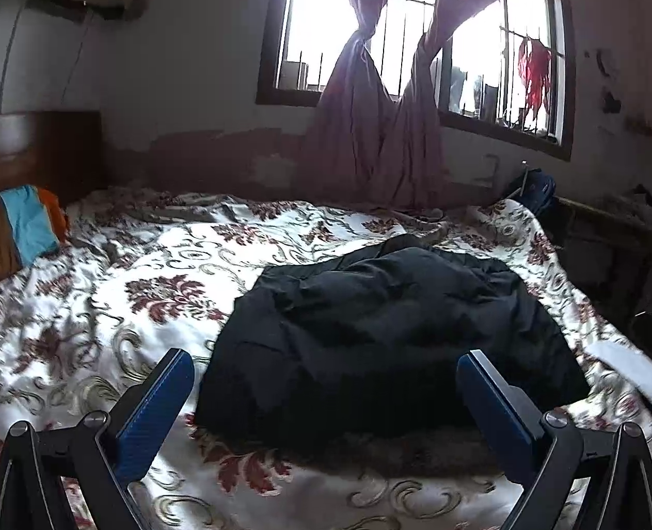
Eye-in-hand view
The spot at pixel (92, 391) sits 26 cm from the camera.
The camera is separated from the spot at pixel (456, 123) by 131 cm.
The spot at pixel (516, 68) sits 122 cm from the camera.
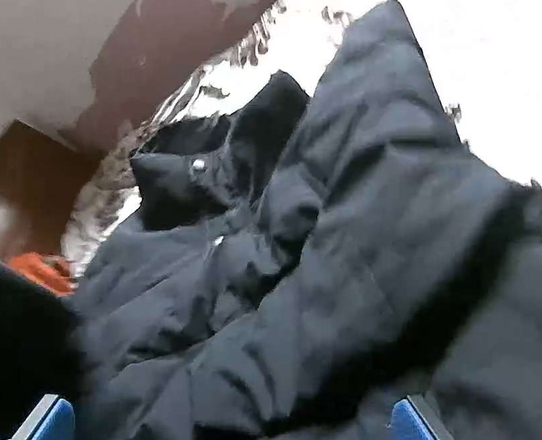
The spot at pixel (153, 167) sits 43 cm from the camera.
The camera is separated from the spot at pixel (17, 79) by 132 cm.
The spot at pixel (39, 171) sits 132 cm from the camera.
